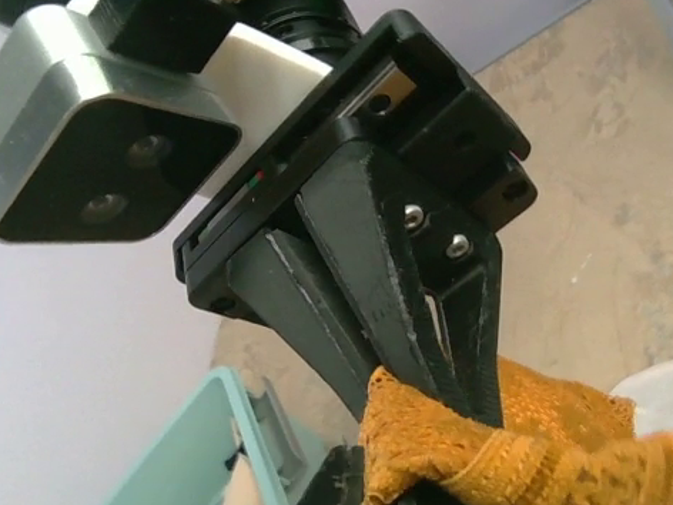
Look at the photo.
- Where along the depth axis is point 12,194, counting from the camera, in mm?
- About 105 mm from the camera.
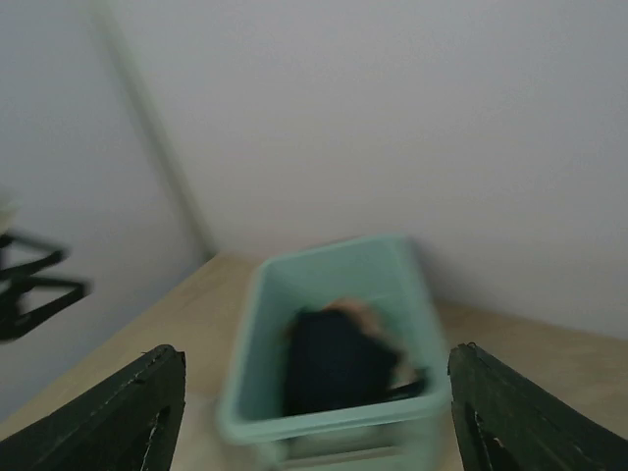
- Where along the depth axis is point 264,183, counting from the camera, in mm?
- About 689 mm from the camera.
